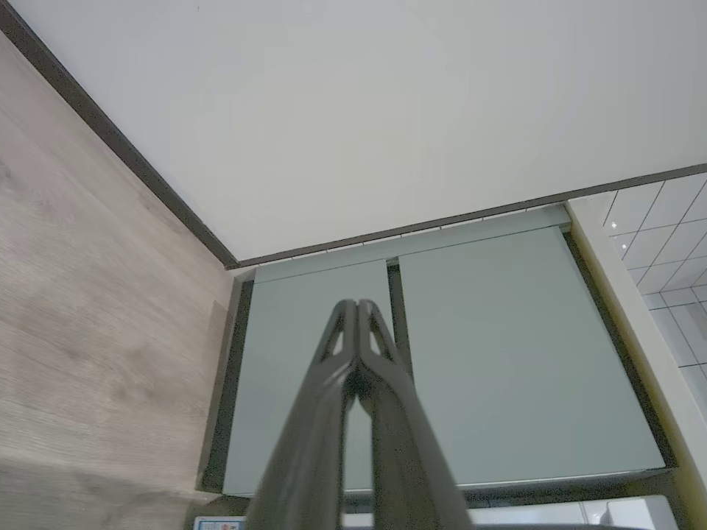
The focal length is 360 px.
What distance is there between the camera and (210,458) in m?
0.790

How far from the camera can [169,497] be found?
2.196ft

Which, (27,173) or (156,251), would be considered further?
(156,251)

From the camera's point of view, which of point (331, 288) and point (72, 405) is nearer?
point (72, 405)

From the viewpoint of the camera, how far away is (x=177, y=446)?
0.721m

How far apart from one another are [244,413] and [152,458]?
0.609 feet

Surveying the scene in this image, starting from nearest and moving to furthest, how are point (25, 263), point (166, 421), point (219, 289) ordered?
1. point (25, 263)
2. point (166, 421)
3. point (219, 289)

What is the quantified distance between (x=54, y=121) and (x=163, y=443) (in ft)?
2.042

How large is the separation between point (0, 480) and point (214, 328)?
500 millimetres

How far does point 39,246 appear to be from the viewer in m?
0.552

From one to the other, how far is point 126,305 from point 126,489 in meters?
0.316

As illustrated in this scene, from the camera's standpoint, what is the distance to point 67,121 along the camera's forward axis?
63.4 cm

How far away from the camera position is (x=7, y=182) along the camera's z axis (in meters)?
0.519

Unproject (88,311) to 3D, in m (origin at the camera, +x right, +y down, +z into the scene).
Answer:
(-0.452, 0.079, 0.608)

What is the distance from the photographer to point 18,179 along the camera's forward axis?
0.537 metres

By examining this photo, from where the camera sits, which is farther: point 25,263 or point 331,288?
point 331,288

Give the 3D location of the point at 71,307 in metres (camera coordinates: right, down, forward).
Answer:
(-0.461, 0.070, 0.582)

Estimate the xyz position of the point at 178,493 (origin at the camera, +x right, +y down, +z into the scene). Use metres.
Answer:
(-0.339, 0.444, 0.694)

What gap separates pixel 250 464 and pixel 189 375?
233mm

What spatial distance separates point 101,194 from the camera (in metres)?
0.679

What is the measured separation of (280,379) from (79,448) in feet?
1.201

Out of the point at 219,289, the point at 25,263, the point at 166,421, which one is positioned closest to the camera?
the point at 25,263

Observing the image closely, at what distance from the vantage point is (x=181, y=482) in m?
0.707
